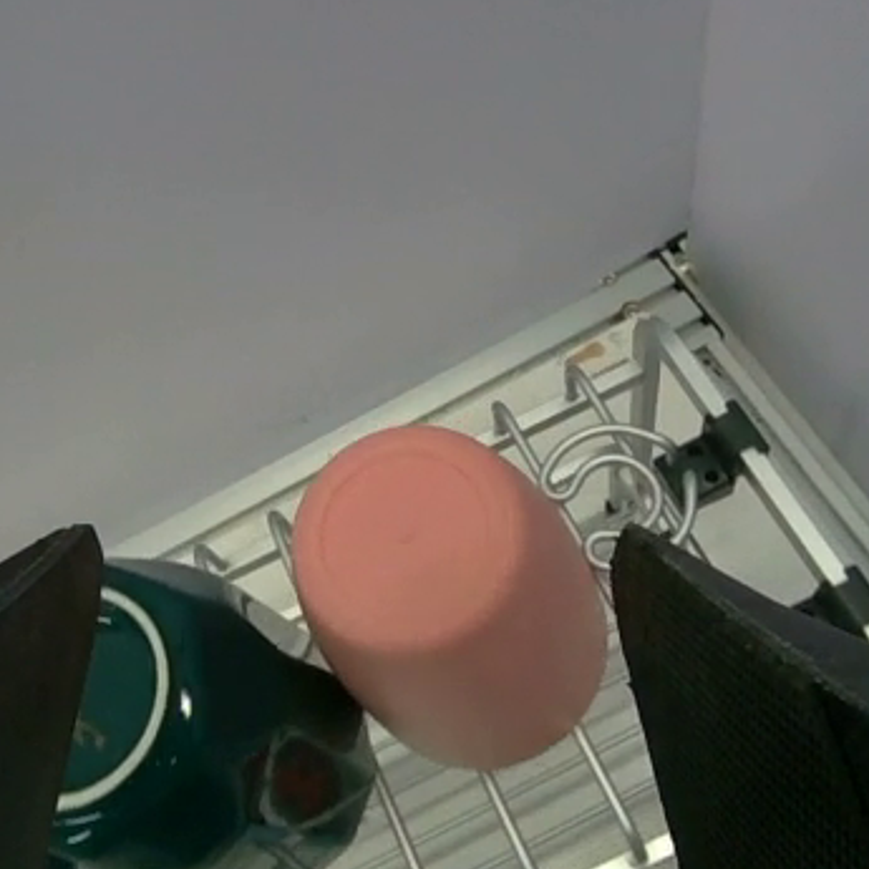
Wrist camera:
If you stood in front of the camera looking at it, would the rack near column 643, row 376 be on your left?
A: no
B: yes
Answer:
B
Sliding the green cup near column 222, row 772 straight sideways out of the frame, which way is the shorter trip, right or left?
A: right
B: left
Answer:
B
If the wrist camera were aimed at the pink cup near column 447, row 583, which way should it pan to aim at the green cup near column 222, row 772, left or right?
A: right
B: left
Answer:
B
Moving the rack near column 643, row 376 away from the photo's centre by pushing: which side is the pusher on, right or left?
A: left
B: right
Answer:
A
